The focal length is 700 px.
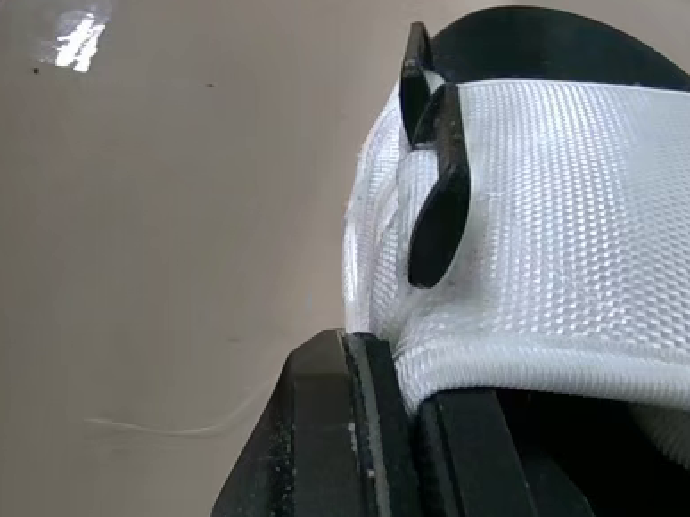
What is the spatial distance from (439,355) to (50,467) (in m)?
0.08

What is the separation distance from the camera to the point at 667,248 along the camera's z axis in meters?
0.08

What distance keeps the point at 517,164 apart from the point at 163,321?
7.6 cm

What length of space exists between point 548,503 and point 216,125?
134 mm

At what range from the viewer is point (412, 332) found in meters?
0.07

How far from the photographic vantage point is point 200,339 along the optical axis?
134mm

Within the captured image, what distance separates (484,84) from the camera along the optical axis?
10.9 cm

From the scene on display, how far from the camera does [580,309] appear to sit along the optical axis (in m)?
0.07

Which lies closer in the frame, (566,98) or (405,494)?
(405,494)

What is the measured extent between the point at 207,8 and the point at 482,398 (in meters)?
0.17

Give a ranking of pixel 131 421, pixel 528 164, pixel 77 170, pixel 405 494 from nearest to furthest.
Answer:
pixel 405 494
pixel 528 164
pixel 131 421
pixel 77 170

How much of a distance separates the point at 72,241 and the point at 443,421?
101 millimetres

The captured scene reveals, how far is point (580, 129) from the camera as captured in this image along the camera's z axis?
0.10 metres

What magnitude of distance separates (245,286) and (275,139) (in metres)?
0.05

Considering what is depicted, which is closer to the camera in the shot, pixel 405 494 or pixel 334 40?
pixel 405 494

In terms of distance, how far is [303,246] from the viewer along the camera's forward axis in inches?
6.06

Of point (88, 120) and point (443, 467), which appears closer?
point (443, 467)

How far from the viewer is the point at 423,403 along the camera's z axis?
6.8cm

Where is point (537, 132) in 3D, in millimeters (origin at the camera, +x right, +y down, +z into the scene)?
(27, -17, 99)

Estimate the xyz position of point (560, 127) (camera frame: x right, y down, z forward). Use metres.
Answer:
(0.030, -0.018, 0.101)

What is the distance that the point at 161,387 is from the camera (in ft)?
0.41

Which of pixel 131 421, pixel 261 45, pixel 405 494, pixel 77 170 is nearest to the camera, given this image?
pixel 405 494

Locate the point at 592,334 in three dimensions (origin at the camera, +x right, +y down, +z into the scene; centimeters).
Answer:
(2.5, 0.8, 7.2)
